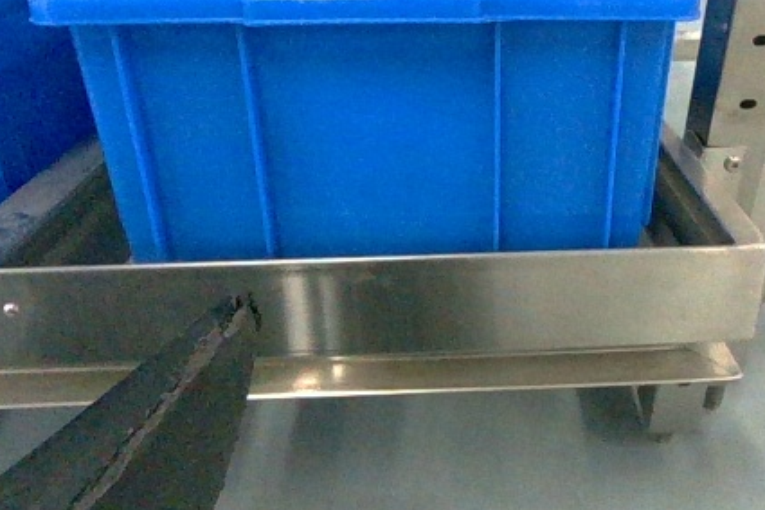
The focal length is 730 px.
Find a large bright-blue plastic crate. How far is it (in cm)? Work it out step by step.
Position in the image: (346, 121)
Endpoints: (89, 88), (669, 70)
Apparent span = sqrt((669 - 89)^2 + (88 - 70)^2) = 580 px
Physical span ≈ 31.4 cm
Distance from the camera = focal length * physical span / apparent span = 730 * 31.4 / 580 = 39.5 cm
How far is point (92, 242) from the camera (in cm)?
49.1
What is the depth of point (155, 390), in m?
0.077
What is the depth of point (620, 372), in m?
0.452
